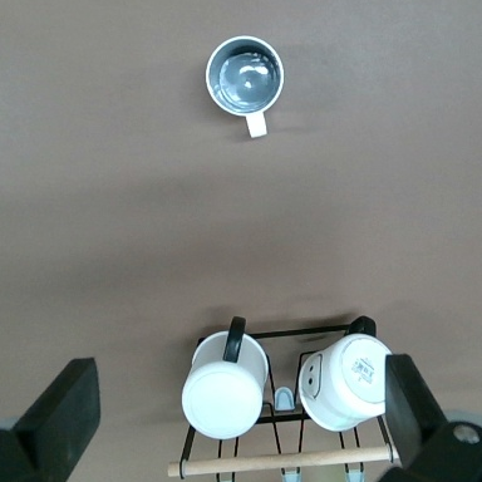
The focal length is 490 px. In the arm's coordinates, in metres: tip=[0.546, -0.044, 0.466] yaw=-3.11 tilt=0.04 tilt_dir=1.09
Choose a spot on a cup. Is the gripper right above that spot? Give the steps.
Cup: at (222, 393)
Where the gripper would land: (269, 179)
Offset right in the picture ≈ -0.052 m
Offset up in the picture ≈ -0.215 m
Picture right, in the arm's axes = (cos(yaw), sin(yaw)) = (cos(-3.11), sin(-3.11)) = (-1.000, -0.032)
Picture up, in the arm's axes = (-sin(yaw), cos(yaw)) = (0.032, -1.000)
Move = offset right * picture right + offset up * picture up = -0.052 * (-1.000, -0.032) + (-0.215) * (0.032, -1.000) = (0.045, 0.217) m
Goal = tip + move = (0.546, -0.044) + (0.045, 0.217) = (0.591, 0.173) m
Distance to move = sqrt(0.045^2 + 0.217^2) = 0.222 m
Lined up (within 0.02 m)? 0.222 >= 0.02, so no
